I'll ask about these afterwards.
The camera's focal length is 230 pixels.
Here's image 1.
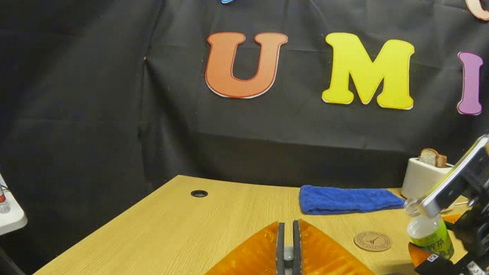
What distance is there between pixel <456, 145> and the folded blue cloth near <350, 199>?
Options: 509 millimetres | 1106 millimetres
509 millimetres
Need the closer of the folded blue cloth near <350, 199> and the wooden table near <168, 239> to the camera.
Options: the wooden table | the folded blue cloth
the wooden table
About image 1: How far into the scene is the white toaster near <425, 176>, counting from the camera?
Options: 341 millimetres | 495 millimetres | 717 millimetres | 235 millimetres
495 millimetres
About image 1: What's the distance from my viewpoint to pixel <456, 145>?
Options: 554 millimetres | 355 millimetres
554 millimetres
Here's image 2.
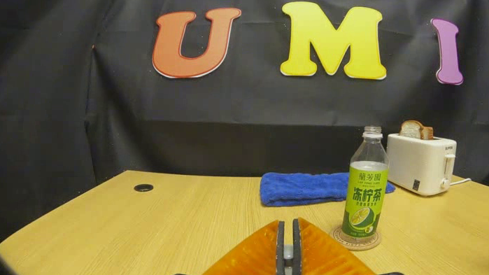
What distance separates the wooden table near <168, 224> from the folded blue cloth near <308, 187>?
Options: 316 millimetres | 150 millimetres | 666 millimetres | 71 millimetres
316 millimetres
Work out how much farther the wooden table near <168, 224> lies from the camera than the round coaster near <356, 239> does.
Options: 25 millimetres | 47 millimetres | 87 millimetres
87 millimetres
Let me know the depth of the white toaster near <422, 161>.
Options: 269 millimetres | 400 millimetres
400 millimetres
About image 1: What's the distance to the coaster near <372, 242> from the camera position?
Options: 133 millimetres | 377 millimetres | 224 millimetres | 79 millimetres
377 millimetres
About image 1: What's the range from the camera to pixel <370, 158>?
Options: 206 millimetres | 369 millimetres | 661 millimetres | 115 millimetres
661 millimetres
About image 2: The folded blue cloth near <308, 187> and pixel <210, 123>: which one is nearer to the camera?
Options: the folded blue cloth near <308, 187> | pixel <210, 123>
the folded blue cloth near <308, 187>
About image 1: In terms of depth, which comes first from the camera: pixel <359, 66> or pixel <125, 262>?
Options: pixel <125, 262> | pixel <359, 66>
pixel <125, 262>
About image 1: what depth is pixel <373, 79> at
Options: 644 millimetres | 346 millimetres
644 millimetres
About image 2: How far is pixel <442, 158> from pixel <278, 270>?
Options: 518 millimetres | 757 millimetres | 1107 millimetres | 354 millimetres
518 millimetres
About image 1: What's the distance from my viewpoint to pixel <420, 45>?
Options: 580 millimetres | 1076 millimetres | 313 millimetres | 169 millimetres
580 millimetres
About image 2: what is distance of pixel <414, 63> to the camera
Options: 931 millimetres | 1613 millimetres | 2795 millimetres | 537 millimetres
537 millimetres
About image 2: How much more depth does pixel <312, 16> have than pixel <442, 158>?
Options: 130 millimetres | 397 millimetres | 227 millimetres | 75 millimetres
227 millimetres
